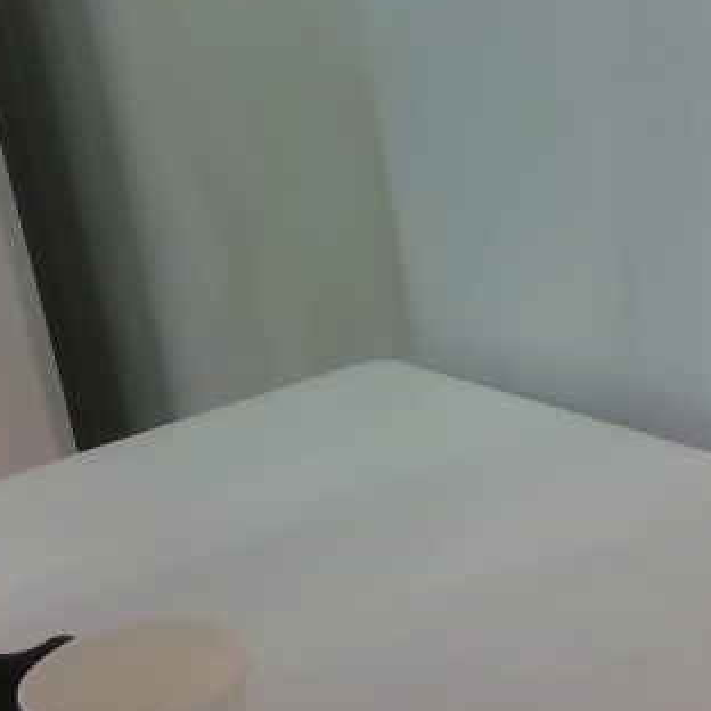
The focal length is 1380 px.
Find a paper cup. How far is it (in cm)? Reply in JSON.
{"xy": [142, 689], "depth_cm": 45.5}
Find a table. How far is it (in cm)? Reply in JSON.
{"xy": [484, 507], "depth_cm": 75.0}
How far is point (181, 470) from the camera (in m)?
0.888
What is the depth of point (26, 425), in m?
2.093
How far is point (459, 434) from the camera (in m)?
0.875
